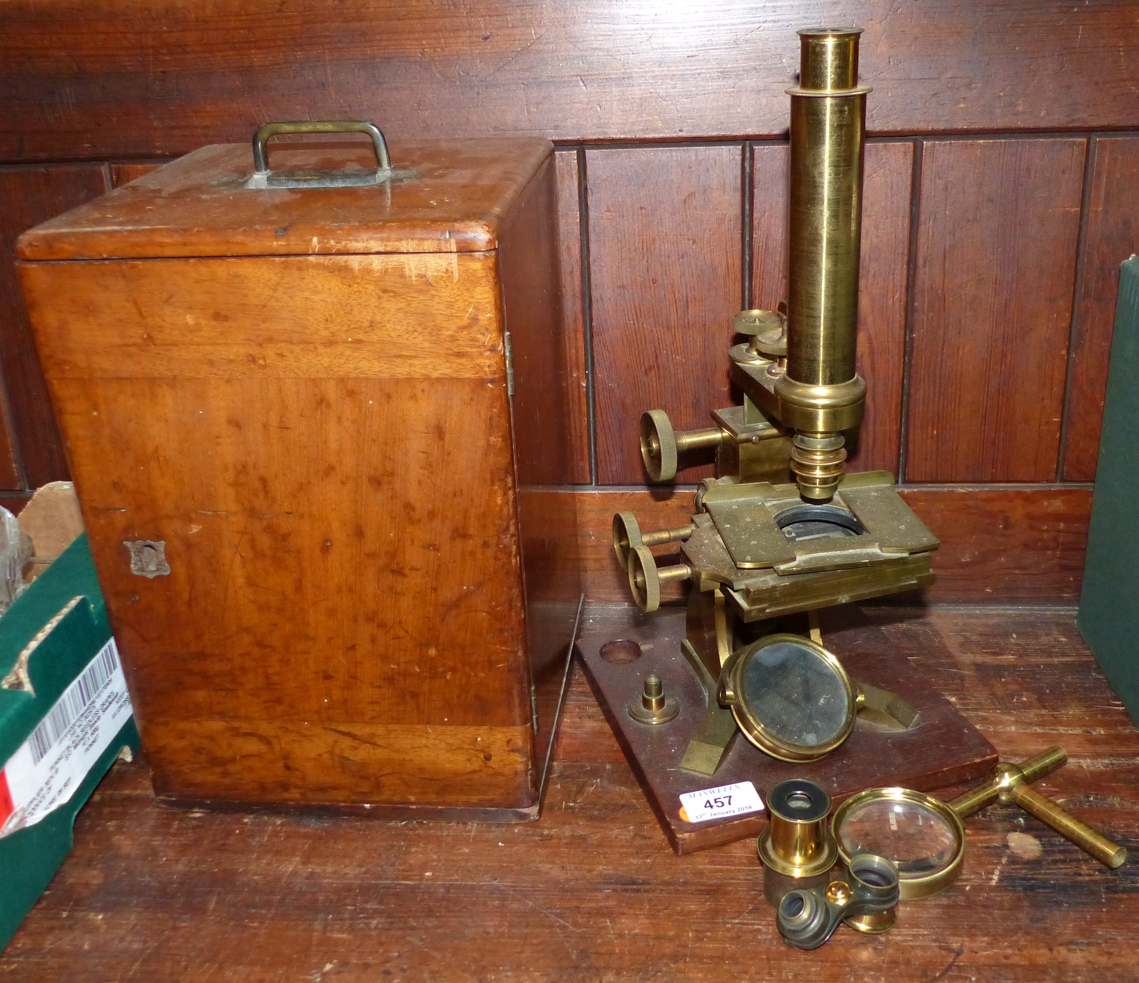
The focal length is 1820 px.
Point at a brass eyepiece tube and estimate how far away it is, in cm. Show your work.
Pixel: (822, 256)
Edge pixels: (819, 499), (829, 31)
Size in pixels = √((829 − 819)² + (499 − 31)²) = 468 px
Real size ≈ 25.4 cm
Distance = focal length × real size / size in pixels = 1820 × 25.4 / 468 = 98.8 cm
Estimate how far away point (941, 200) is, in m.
1.151
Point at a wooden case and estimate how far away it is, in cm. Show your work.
Pixel: (323, 472)
Edge pixels: (246, 148), (392, 813)
Size in pixels = √((392 − 246)² + (813 − 148)²) = 681 px
Real size ≈ 37.4 cm
Distance = focal length × real size / size in pixels = 1820 × 37.4 / 681 = 100.0 cm
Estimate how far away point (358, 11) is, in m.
1.129
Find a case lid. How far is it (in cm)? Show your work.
Pixel: (304, 214)
Edge pixels: (22, 237), (537, 169)
Size in pixels = √((537 − 22)² + (237 − 169)²) = 519 px
Real size ≈ 27.7 cm
Distance = focal length × real size / size in pixels = 1820 × 27.7 / 519 = 97.1 cm
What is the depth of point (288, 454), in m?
0.982
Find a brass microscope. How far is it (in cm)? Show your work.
Pixel: (789, 467)
Edge pixels: (761, 746), (835, 34)
Size in pixels = √((835 − 761)² + (746 − 34)²) = 716 px
Real size ≈ 40.9 cm
Distance = focal length × real size / size in pixels = 1820 × 40.9 / 716 = 104.0 cm
